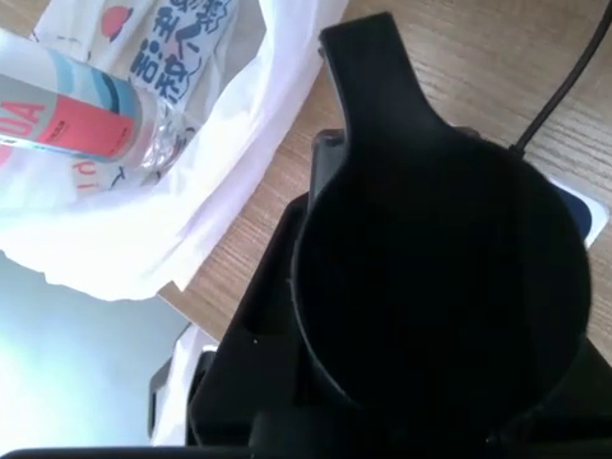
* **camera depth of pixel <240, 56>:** 11.4 inches
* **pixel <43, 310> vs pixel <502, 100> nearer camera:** pixel <502, 100>
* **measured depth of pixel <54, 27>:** 12.8 inches
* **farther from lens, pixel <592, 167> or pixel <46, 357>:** pixel <46, 357>
